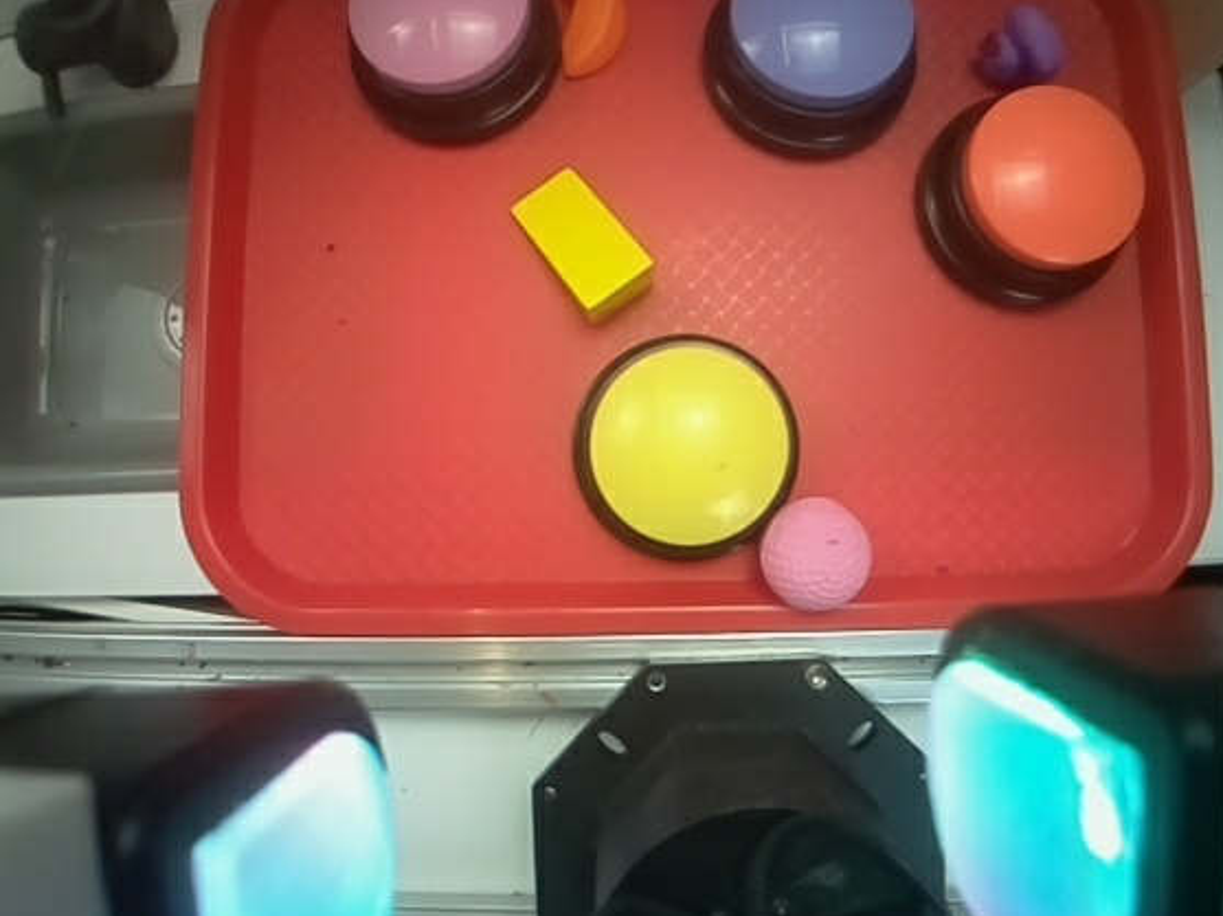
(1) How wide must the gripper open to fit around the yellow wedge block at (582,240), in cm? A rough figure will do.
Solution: About 3 centimetres.
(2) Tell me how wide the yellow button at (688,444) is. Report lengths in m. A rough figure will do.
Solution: About 0.08 metres.
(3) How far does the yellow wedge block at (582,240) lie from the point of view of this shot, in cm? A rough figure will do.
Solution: About 27 centimetres.
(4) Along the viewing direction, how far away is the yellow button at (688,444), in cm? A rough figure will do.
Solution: About 26 centimetres.
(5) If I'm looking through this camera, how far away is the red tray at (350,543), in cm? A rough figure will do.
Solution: About 29 centimetres.
